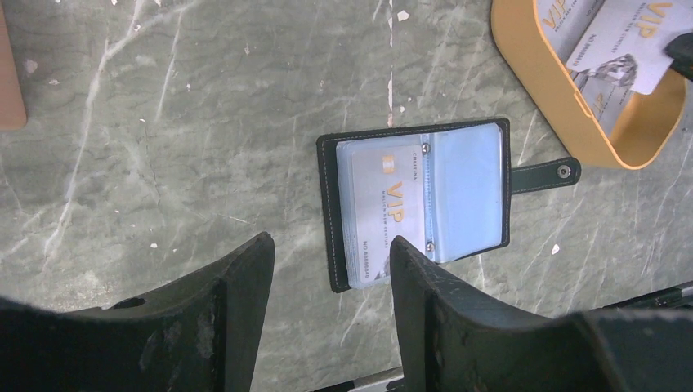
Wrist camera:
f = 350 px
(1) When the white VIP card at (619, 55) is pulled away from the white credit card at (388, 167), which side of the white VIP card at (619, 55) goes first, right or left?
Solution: right
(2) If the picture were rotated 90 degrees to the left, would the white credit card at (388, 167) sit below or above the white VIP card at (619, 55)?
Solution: below
